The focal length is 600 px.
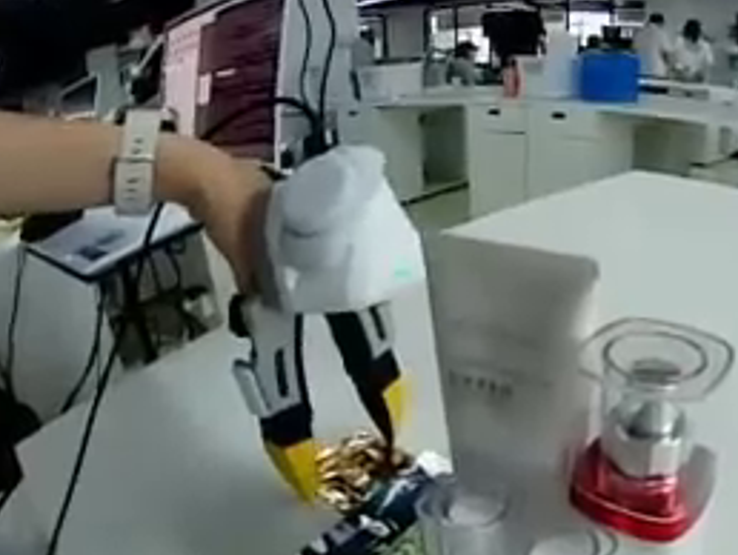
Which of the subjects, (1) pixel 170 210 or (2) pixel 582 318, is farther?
(1) pixel 170 210

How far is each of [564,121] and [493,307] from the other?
2.748 metres

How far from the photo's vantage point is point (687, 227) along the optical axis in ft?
2.475

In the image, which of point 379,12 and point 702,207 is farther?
point 379,12

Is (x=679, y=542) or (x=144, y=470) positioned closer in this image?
(x=679, y=542)

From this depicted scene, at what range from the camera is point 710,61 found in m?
4.494

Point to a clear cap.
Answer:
[656,364]

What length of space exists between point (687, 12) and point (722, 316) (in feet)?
18.205

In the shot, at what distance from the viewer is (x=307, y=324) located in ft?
2.003

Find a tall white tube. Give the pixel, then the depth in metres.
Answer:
[510,367], 0.169 metres

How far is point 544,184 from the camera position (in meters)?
2.834

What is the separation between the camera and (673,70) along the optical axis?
4523mm

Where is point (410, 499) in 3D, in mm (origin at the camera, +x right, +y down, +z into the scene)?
(22, 127, 333)

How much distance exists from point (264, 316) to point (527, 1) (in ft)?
19.275

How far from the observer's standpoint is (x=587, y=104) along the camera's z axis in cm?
259.7

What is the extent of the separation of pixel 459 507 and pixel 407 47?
597.8cm

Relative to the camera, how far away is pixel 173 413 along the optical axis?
49.3cm

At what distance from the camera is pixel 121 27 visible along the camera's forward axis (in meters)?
4.314

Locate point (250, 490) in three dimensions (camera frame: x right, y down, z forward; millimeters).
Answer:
(-82, 132, 374)
